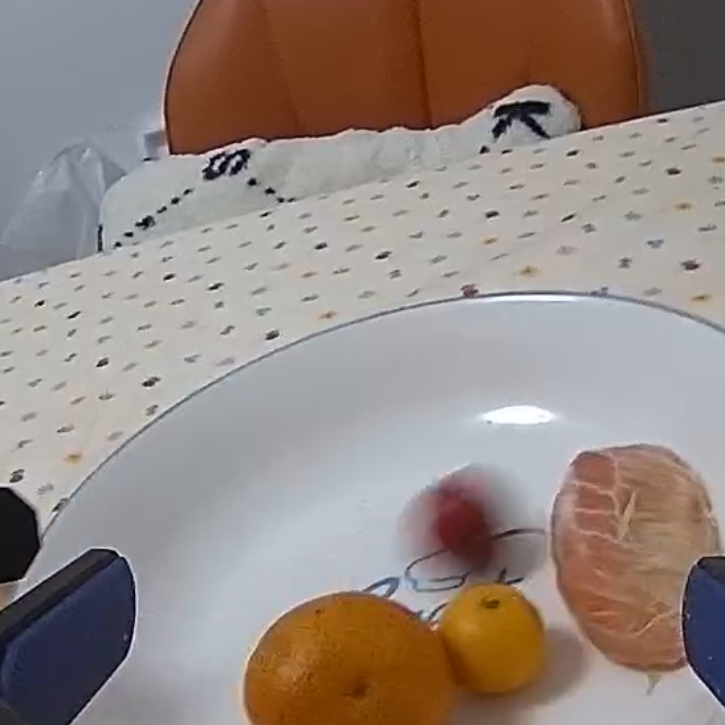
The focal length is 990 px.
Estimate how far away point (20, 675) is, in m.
0.09
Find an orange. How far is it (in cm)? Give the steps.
Pixel: (349, 689)
Edge pixels: (244, 689), (452, 689)
Size in pixels = 452 - 244 = 208 px
Real size: about 4.3 cm
Distance = focal length * real size / size in pixels = 990 * 4.3 / 208 = 20.5 cm
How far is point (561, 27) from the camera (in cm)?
72.4
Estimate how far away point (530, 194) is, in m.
0.48
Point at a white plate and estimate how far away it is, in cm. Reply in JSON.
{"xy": [268, 492], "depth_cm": 29.7}
